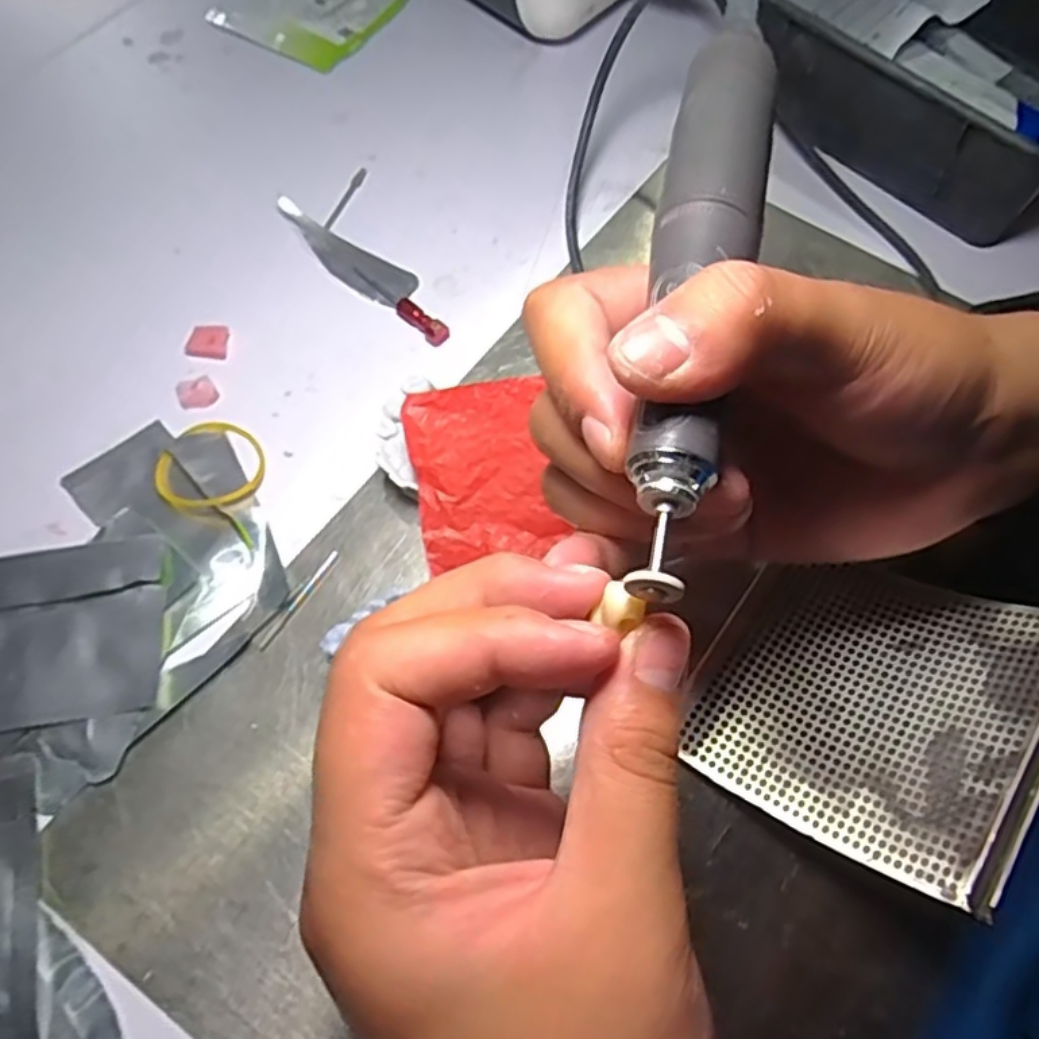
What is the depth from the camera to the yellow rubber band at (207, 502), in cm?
30.9
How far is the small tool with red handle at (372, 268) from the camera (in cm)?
35.2
